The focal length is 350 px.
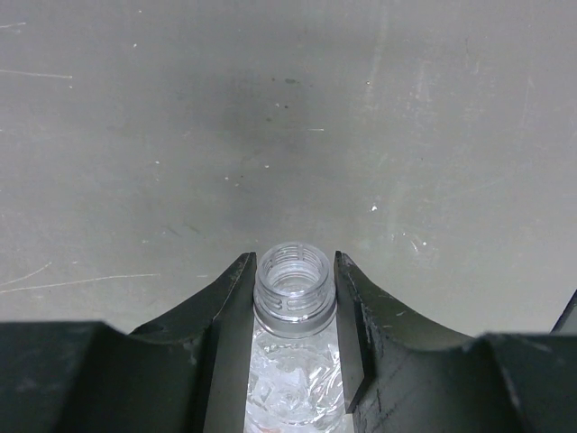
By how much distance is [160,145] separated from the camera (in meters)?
0.186

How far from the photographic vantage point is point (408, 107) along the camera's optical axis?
17.0 centimetres

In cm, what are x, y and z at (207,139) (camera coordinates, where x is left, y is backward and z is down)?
(4.4, -18.3, -4.0)

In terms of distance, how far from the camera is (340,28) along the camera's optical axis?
0.155 m

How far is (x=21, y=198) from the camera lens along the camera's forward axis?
207 mm

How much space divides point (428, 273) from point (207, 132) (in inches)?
6.05

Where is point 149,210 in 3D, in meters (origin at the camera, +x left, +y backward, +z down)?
(0.084, -0.206, -0.004)

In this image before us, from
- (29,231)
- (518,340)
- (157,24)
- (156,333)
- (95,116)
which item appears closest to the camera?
(518,340)

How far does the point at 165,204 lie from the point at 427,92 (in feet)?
0.497

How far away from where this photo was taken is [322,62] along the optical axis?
16.2 cm

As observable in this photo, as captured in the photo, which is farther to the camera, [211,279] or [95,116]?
[211,279]

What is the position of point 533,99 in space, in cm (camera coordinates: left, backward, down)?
(-11.4, -16.5, -5.6)

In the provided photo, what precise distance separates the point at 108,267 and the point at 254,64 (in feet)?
0.523

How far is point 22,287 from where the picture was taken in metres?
0.241

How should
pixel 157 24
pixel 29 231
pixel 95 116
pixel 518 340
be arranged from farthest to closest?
pixel 29 231
pixel 95 116
pixel 157 24
pixel 518 340

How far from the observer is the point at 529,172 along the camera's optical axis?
0.182m

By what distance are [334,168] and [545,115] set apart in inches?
4.10

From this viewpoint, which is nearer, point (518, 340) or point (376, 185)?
point (518, 340)

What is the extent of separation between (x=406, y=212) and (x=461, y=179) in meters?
0.033

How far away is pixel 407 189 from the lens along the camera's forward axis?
7.50 inches

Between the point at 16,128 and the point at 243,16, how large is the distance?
13.6 centimetres

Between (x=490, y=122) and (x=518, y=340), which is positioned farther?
(x=490, y=122)

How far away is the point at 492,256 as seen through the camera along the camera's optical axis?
20.8 cm
